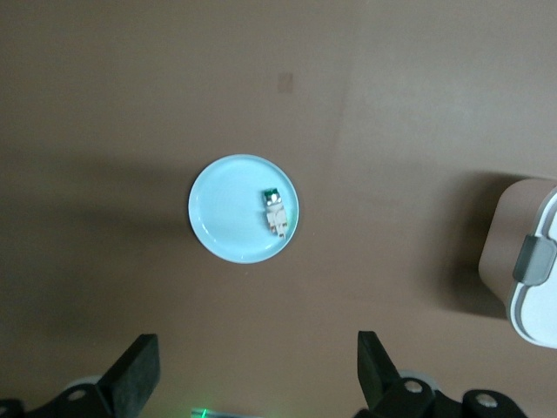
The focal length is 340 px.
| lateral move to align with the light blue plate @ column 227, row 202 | 3.2 inches left |
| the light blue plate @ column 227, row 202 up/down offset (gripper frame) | 1.7 inches up |
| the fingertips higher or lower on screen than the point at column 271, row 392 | higher |
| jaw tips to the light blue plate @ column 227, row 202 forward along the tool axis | 16.3 inches |
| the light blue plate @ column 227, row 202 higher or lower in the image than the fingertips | higher |
